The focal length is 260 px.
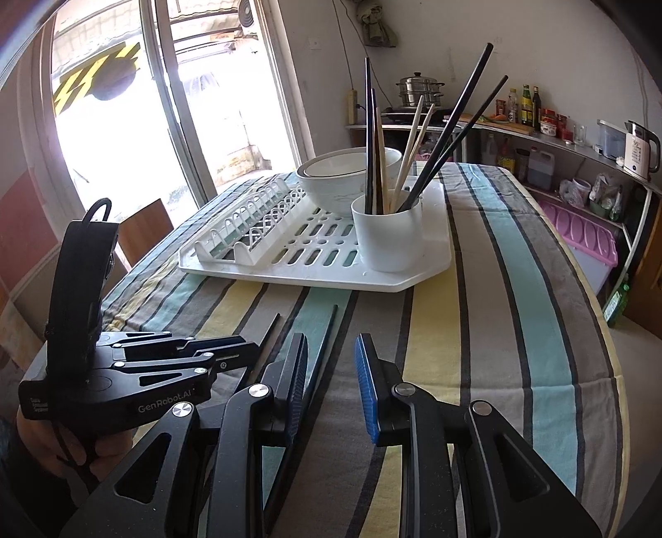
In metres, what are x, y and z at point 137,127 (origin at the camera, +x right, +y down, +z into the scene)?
(-0.925, -0.723, 0.800)

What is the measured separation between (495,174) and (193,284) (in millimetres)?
596

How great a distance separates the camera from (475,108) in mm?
1109

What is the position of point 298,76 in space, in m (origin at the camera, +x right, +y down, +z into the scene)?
(-0.166, -1.111, 1.076)

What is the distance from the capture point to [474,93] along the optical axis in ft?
3.447

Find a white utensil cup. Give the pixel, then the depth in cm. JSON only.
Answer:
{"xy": [389, 236], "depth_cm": 21.9}

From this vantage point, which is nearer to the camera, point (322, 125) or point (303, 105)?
point (303, 105)

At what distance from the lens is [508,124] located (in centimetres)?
81.5

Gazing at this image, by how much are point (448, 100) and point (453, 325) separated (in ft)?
5.545

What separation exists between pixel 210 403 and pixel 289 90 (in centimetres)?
153.2

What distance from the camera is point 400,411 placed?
0.073 metres

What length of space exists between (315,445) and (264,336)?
11.3 cm

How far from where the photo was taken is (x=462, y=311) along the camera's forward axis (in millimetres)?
203

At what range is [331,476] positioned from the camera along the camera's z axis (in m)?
0.124

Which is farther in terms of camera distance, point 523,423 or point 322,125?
point 322,125

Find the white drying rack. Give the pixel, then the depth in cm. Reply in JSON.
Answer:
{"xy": [430, 264], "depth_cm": 22.8}

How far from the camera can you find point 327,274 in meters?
0.262

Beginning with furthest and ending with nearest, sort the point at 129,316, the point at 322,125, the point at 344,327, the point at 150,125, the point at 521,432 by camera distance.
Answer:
the point at 322,125 > the point at 150,125 > the point at 129,316 > the point at 344,327 > the point at 521,432

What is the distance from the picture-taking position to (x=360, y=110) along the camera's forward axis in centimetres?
140.2
